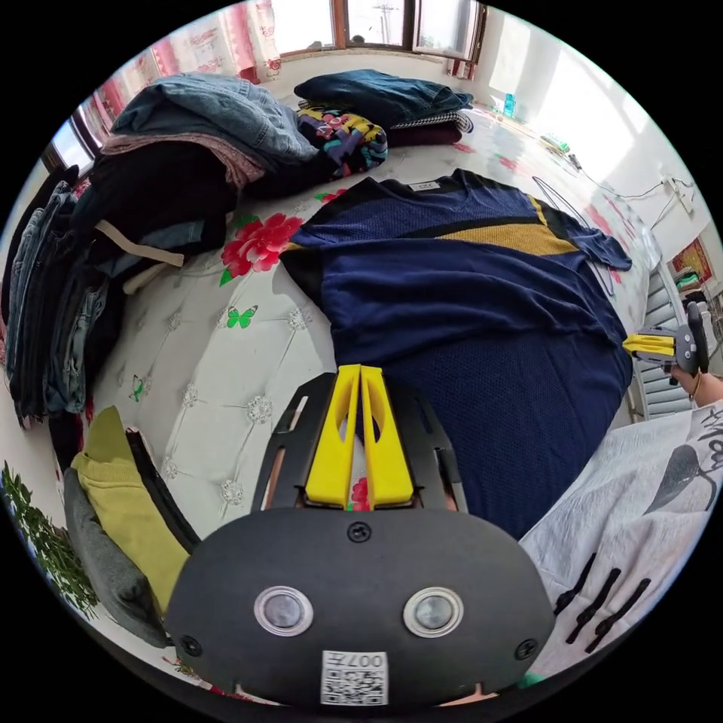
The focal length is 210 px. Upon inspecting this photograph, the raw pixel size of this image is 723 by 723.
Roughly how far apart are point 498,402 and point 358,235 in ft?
0.988

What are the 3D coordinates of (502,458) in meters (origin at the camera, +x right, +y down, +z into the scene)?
(0.167, 0.110, 0.207)

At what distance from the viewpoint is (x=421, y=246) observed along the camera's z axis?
0.877 feet

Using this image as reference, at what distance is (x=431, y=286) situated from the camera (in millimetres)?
254

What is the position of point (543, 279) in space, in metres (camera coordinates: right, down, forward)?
(0.286, -0.139, 0.246)

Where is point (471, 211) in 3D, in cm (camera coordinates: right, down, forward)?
(19.5, -28.2, 29.4)

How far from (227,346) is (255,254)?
158 mm

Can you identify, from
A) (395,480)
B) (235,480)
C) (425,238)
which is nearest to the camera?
(395,480)

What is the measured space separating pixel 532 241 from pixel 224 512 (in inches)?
26.23

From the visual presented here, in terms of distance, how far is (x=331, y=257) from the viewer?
262 mm

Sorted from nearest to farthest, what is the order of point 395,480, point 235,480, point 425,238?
point 395,480
point 235,480
point 425,238

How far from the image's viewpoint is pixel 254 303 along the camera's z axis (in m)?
0.269

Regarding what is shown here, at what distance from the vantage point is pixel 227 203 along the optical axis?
0.254m

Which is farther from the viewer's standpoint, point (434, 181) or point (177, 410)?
point (434, 181)

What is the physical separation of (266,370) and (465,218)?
397 mm

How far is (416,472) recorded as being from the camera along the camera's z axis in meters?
0.066

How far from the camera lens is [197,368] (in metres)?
0.250

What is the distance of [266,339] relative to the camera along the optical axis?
0.256 metres

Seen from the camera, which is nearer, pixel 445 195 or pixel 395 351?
pixel 395 351

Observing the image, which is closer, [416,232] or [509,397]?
[509,397]

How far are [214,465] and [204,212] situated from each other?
396 millimetres

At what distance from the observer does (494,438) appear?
21.4cm

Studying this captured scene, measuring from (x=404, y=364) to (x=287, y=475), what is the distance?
0.191m
